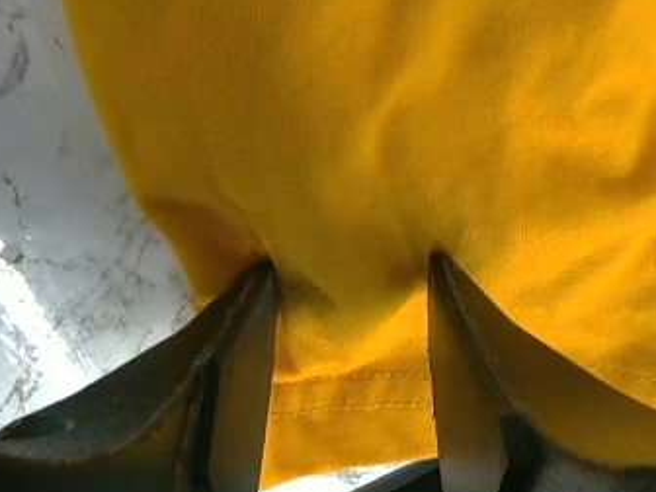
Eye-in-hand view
Seen from the camera, the point at x=274, y=69 lies at a depth of 11.2 centimetres.
The estimated depth of the point at x=348, y=245 from the camera is 13.9 centimetres.
Looking through the camera, the point at x=225, y=344 is about 10.2 centimetres away.
The point at x=510, y=213 lies at roughly 14.5 centimetres from the camera.
